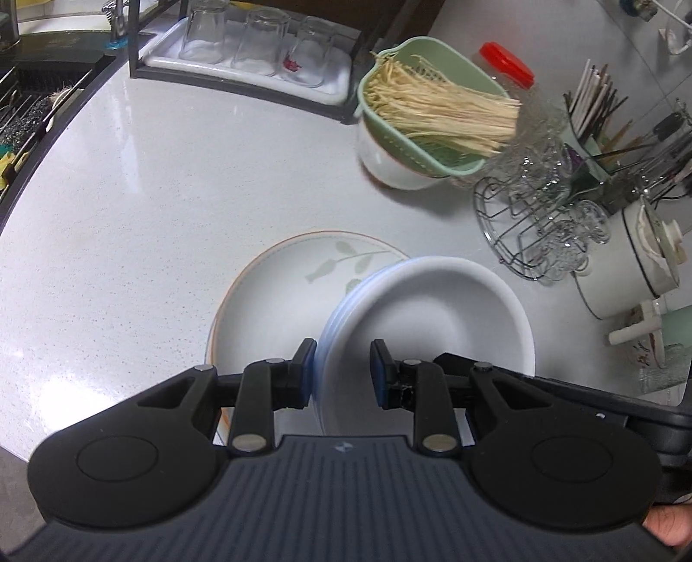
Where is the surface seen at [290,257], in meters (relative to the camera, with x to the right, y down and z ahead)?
(-0.040, -0.011, 0.232)

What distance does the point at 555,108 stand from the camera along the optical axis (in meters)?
0.394

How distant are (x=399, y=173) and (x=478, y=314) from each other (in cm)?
17.5

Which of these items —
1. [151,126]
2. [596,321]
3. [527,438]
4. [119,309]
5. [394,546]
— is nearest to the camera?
[394,546]

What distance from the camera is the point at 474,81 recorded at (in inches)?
11.05

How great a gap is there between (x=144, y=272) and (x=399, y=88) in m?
0.274

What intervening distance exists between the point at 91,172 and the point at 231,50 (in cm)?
23.8

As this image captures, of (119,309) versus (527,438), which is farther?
(119,309)

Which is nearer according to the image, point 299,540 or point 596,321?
point 299,540

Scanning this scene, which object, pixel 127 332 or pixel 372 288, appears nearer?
pixel 372 288

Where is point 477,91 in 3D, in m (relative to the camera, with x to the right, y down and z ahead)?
(0.132, -0.182, 0.271)

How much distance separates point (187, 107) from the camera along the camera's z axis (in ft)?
0.964

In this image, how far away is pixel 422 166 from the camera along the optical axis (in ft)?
0.918

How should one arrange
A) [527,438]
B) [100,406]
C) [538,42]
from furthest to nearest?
[538,42] → [100,406] → [527,438]

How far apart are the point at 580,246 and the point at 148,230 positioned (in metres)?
0.468

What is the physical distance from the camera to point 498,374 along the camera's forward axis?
92 millimetres

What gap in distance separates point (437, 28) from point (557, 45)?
0.202m

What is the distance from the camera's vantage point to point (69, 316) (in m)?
0.178

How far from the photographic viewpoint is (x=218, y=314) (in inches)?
7.37

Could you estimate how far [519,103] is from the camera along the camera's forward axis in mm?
261

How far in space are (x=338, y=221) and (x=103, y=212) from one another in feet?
0.724

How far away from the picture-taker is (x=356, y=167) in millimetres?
349

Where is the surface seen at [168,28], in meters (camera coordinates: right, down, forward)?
(-0.273, -0.375, 0.334)
